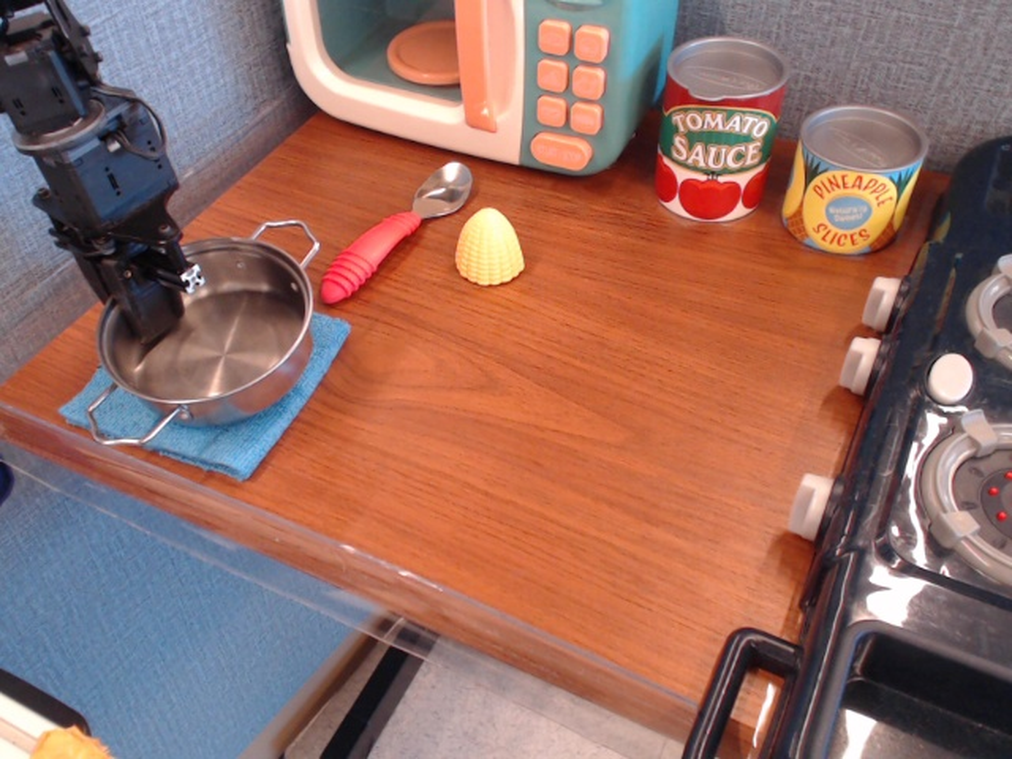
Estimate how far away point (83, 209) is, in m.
0.421
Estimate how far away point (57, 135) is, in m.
0.396
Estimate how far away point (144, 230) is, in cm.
41.7
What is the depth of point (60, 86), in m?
0.391
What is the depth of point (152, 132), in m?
0.431
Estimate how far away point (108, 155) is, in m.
0.416
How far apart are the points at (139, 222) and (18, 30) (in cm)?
9.0
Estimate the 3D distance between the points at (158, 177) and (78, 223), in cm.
4.1
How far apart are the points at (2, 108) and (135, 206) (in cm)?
6.4
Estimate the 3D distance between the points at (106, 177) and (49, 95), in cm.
4.1
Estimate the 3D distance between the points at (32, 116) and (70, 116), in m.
0.014
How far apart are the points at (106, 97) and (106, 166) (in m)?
0.034
